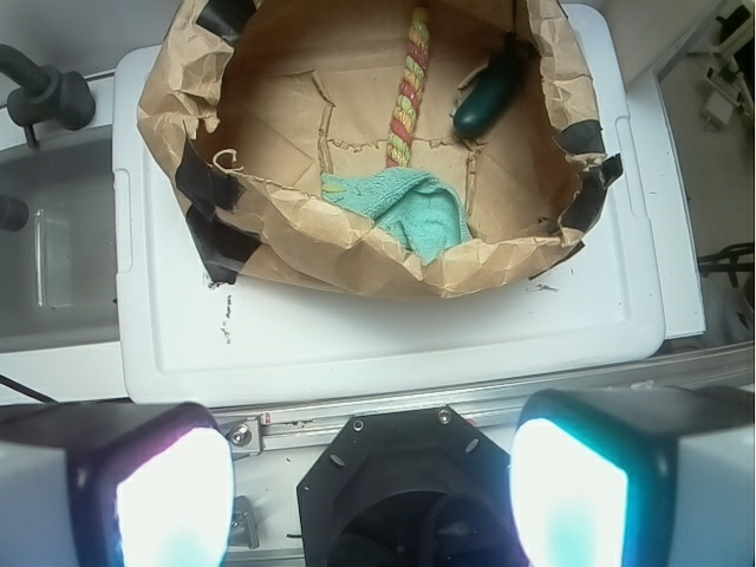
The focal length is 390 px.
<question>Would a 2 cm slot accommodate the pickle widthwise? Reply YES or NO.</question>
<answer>NO.</answer>
